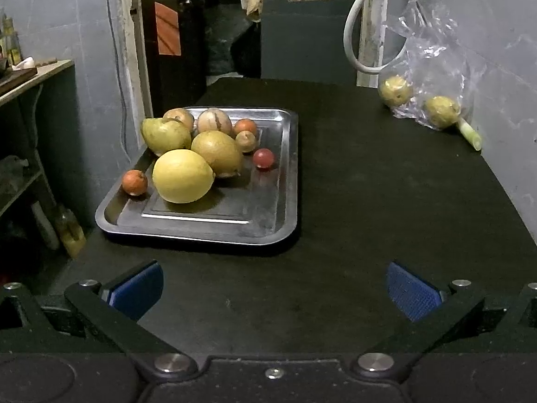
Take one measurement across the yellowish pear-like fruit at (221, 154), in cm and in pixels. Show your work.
Actual size ≈ 6.4 cm
Edges: (202, 132), (238, 174)
Size in the image = √((238 - 202)² + (174 - 132)²) = 55 px
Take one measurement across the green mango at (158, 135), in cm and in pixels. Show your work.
Actual size ≈ 6.0 cm
Edges: (143, 140), (188, 127)
Size in the image = √((188 - 143)² + (140 - 127)²) = 47 px
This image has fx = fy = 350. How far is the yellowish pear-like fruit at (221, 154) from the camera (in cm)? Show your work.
Depth = focal length × actual size / size in the image = 350 × 6.4 / 55 = 40.7 cm
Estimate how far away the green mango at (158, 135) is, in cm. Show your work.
Depth = focal length × actual size / size in the image = 350 × 6.0 / 47 = 44.7 cm
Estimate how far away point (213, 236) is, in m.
0.31
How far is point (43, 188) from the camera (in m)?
1.15
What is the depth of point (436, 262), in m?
0.30
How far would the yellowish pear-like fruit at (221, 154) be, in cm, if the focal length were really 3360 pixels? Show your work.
Depth = focal length × actual size / size in the image = 3360 × 6.4 / 55 = 391.0 cm
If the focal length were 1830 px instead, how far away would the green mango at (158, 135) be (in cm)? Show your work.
Depth = focal length × actual size / size in the image = 1830 × 6.0 / 47 = 233.6 cm
